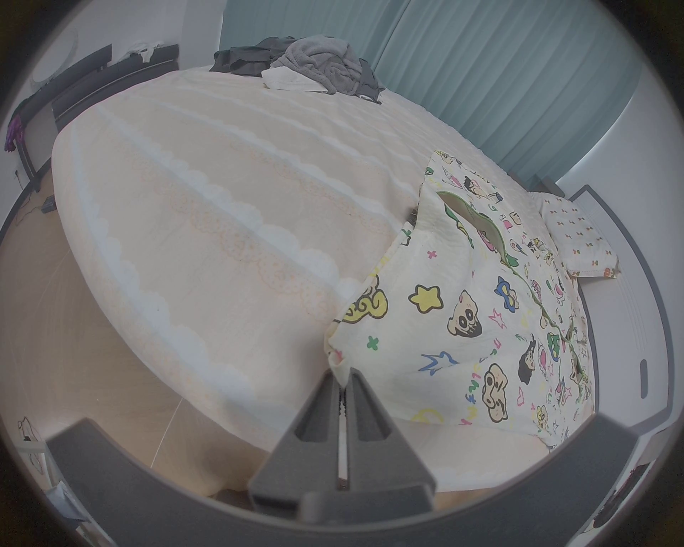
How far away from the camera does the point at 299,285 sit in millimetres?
99

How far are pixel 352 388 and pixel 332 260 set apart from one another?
72mm

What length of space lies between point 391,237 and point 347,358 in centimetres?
9.6

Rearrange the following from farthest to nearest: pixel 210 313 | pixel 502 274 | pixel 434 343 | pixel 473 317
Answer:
pixel 502 274 > pixel 473 317 > pixel 434 343 > pixel 210 313

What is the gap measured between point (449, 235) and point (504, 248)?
0.126m

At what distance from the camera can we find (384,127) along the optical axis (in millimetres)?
291

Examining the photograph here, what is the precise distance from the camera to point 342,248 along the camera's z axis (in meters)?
0.120

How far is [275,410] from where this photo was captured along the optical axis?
6.9 cm

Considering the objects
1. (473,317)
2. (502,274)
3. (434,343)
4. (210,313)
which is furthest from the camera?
(502,274)

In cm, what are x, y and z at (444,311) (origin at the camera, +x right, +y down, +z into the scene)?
(6.6, 2.4, 10.8)

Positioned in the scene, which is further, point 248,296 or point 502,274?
point 502,274

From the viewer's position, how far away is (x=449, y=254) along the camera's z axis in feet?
0.391

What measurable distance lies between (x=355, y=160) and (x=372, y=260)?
0.130 metres

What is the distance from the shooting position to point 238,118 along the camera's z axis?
0.164 m

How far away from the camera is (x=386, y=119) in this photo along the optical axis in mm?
333

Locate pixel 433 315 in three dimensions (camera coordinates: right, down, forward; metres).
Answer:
(0.057, 0.026, 0.105)

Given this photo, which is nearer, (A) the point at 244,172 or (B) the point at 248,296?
(B) the point at 248,296

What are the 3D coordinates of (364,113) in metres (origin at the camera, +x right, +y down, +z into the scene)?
(0.049, -0.338, 0.312)

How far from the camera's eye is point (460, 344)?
0.105 meters

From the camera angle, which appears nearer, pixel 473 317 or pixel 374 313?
pixel 374 313

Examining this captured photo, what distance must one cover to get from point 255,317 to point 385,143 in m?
0.296

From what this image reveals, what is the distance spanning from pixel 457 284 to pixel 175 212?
0.193m

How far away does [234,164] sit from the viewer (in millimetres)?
125
